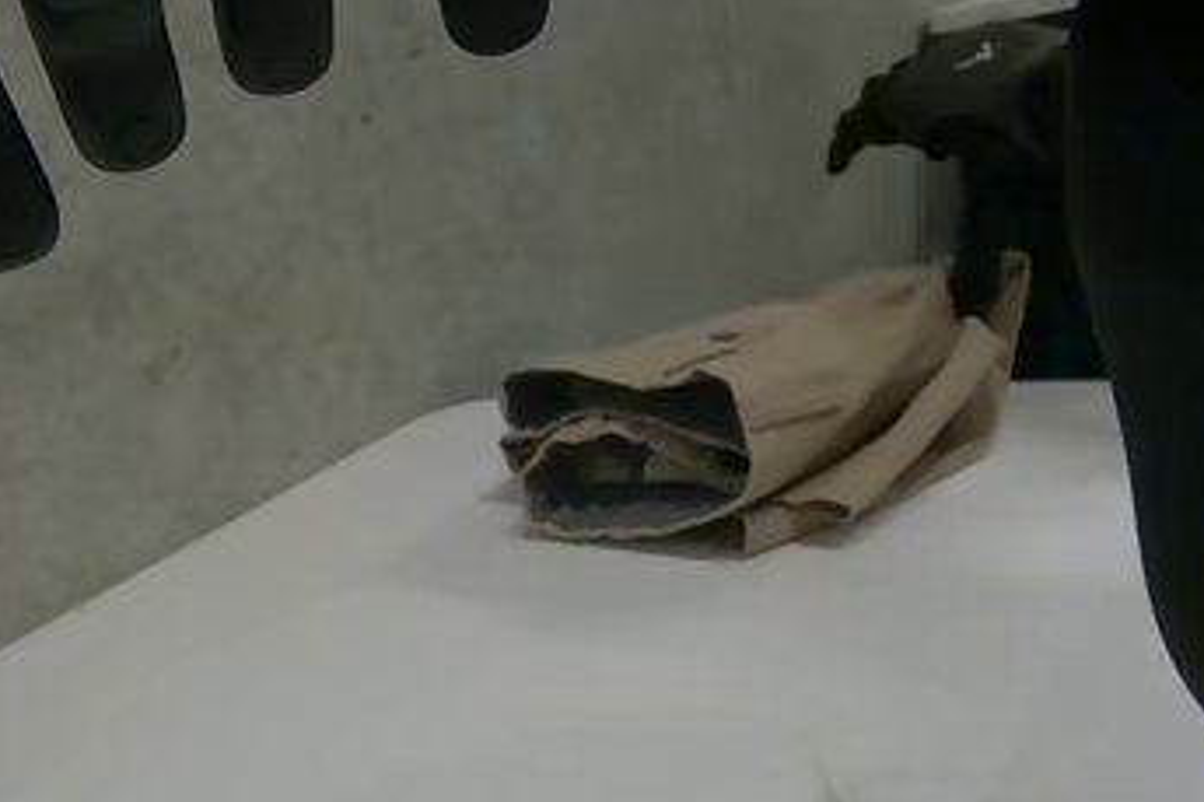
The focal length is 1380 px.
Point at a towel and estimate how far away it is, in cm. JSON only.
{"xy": [757, 429], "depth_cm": 59.3}
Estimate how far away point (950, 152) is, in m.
0.668
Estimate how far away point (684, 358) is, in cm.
65.2
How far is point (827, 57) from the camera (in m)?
1.479
